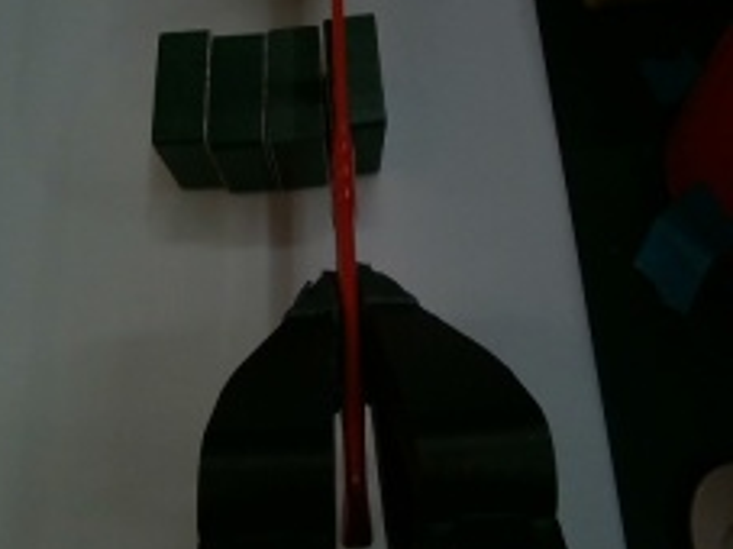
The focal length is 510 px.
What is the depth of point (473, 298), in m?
0.21
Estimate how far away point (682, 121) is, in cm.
20.6
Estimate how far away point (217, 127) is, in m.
0.19
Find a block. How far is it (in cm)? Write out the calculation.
Location: (179, 98)
Endpoints: (157, 113), (206, 109)
Apparent size = sqrt((206 - 157)^2 + (113 - 109)^2) = 49 px
Physical size ≈ 1.9 cm
Depth = focal length * physical size / apparent size = 510 * 1.9 / 49 = 19.8 cm
